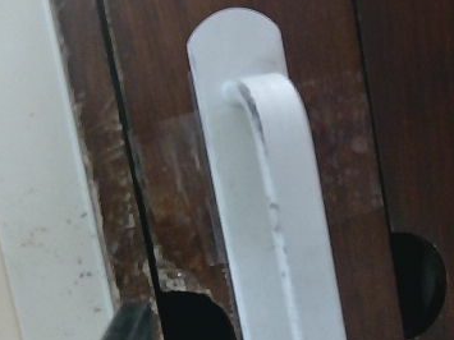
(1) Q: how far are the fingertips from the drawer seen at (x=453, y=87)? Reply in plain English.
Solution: Measured at the fingertips, my distance to the drawer seen at (x=453, y=87) is 10 centimeters.
